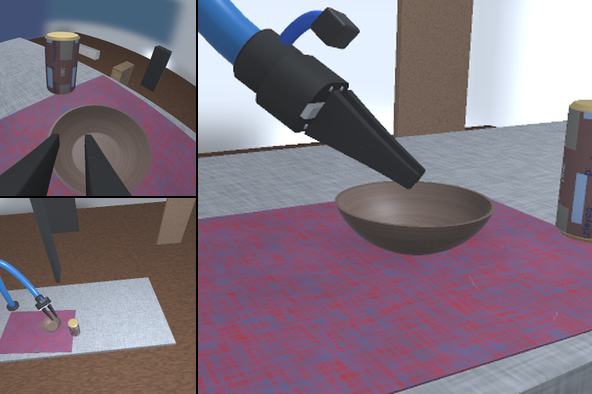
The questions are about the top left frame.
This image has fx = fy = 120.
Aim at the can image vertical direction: Up.
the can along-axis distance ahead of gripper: 8.9 cm.
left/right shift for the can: Left by 2.4 cm.
